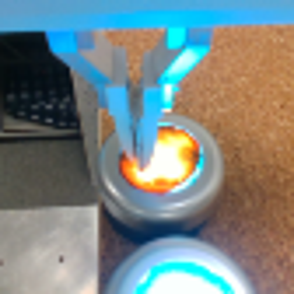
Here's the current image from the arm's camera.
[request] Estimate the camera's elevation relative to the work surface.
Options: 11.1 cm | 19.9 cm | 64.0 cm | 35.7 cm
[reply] 19.9 cm
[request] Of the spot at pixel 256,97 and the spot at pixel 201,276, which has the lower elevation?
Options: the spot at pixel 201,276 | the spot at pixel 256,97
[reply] the spot at pixel 256,97
